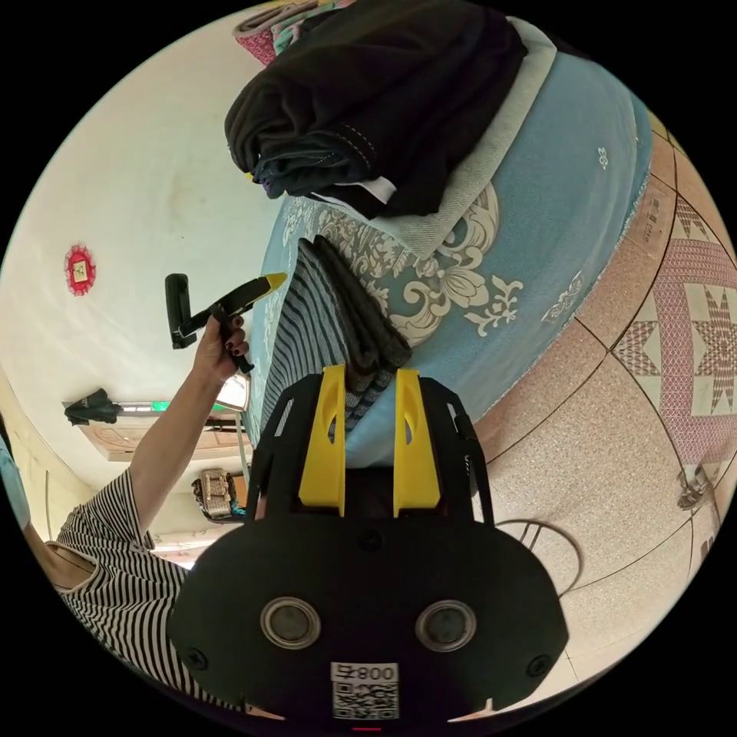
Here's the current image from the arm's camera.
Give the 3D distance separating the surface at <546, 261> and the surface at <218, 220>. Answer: approximately 1274 mm
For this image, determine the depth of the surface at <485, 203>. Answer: approximately 141 mm
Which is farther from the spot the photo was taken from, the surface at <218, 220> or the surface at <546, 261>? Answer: the surface at <218, 220>
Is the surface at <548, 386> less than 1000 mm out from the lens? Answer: yes
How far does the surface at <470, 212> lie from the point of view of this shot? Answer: approximately 151 mm
